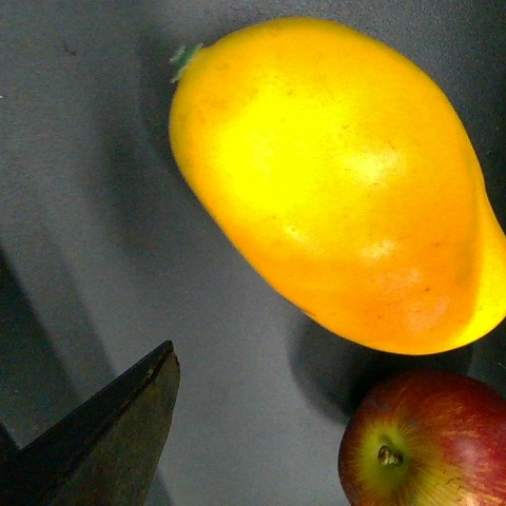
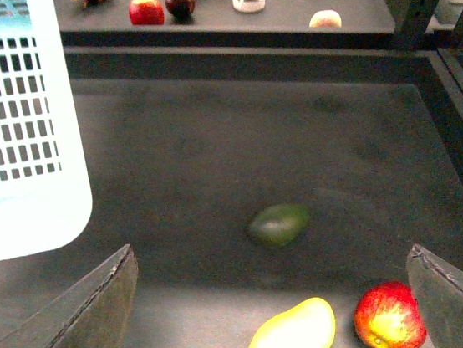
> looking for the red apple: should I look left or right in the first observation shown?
right
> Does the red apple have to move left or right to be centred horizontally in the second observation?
left
